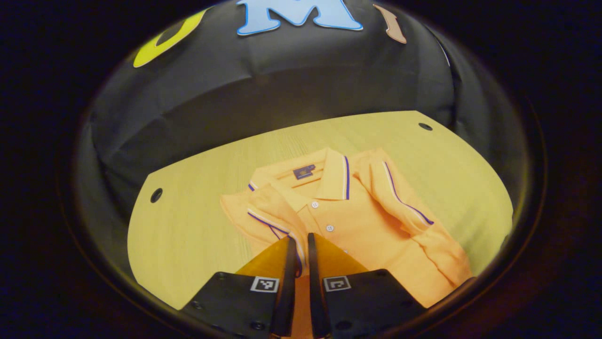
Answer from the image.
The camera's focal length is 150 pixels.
what depth is the point at x=316, y=127 at
No need to be exact. 428 mm
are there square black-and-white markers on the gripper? Yes, each side of the gripper has one.
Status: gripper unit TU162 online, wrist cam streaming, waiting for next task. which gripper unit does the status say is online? The gripper unit online is TU162.
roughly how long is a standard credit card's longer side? It's about 8.6 cm long.
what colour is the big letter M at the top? Light blue
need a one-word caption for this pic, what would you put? Shirt
